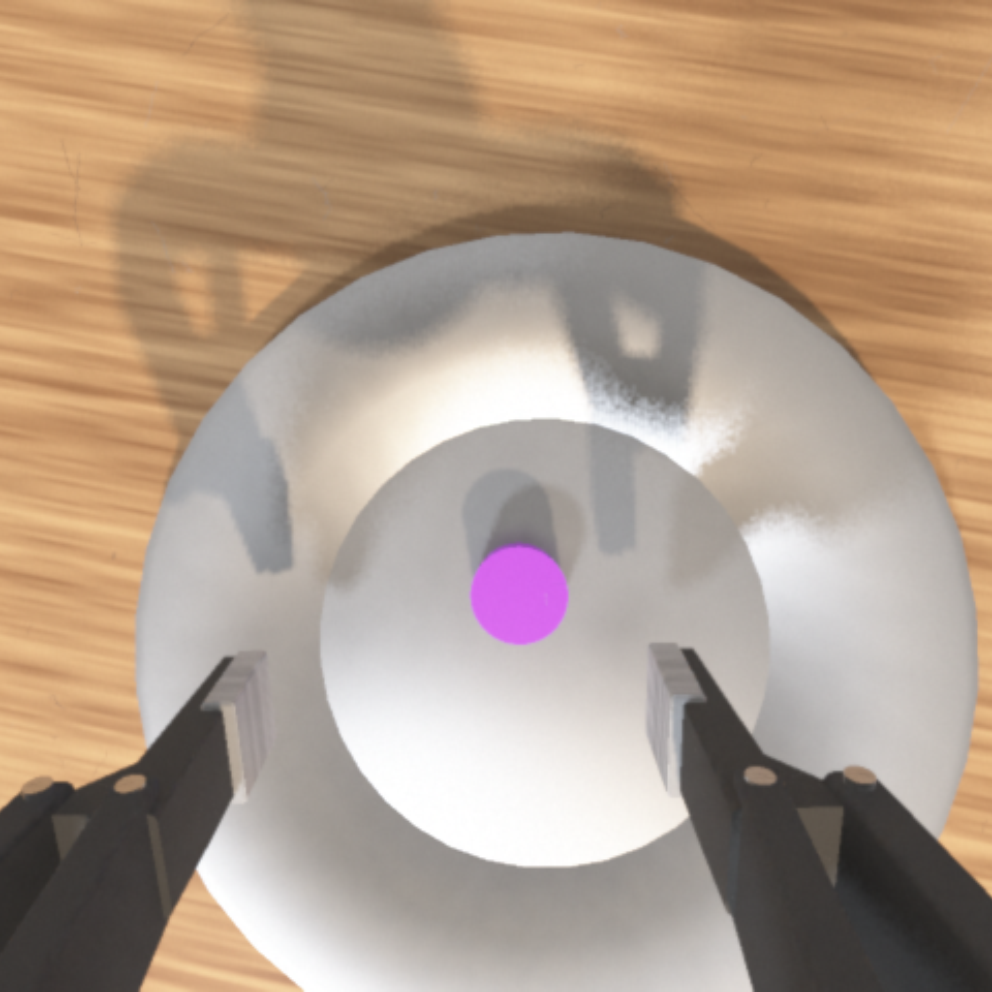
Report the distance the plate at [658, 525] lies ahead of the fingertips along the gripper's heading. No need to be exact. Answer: 5 centimetres
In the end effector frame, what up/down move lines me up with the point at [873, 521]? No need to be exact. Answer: Up 3 centimetres
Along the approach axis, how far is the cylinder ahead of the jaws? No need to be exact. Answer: 3 centimetres
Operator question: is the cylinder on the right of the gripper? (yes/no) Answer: Yes
